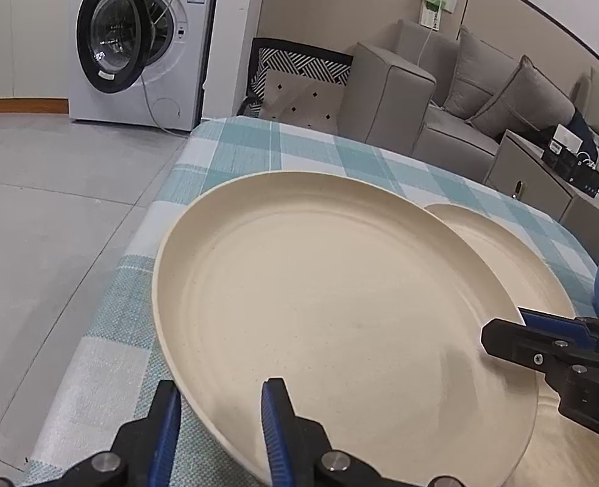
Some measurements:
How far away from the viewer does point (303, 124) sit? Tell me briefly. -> It's roughly 1.96m from the lens.
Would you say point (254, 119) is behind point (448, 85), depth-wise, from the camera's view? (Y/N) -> N
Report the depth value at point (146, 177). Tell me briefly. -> Point (146, 177) sits about 1.19m away.
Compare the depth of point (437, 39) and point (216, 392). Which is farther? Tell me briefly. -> Point (437, 39) is the farther one.
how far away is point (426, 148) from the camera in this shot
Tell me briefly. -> That's 1.32m.
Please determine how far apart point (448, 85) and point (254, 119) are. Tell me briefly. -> My estimate is 1.61m.
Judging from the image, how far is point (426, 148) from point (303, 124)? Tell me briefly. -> 0.84m
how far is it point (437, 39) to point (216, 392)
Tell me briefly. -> My estimate is 1.99m.
